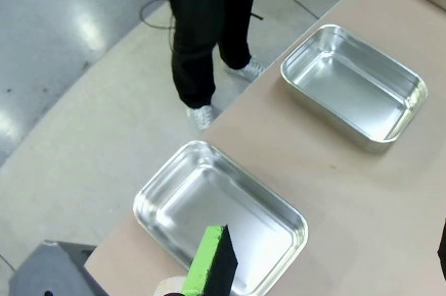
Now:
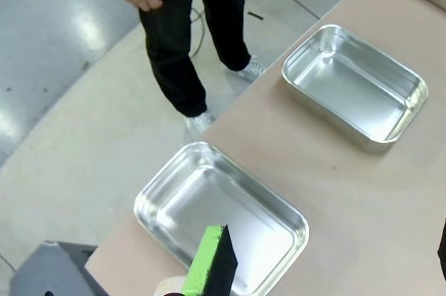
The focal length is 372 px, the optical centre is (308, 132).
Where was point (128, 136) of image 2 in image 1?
[128, 136]
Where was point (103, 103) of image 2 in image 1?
[103, 103]
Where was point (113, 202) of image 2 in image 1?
[112, 202]
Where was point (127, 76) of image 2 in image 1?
[127, 76]
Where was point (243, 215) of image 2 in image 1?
[243, 215]
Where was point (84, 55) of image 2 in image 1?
[84, 55]
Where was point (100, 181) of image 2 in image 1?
[100, 181]
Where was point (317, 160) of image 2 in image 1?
[316, 160]
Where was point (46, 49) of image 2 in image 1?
[46, 49]
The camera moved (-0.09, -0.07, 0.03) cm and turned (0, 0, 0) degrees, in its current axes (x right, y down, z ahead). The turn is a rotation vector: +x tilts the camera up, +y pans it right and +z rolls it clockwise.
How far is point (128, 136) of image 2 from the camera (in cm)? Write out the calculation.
In image 1: (128, 136)
Lens distortion: too large to triangulate
Depth ≈ 147.5 cm
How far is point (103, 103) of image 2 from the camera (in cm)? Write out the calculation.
In image 1: (103, 103)
Lens distortion: too large to triangulate
Depth ≈ 153.1 cm
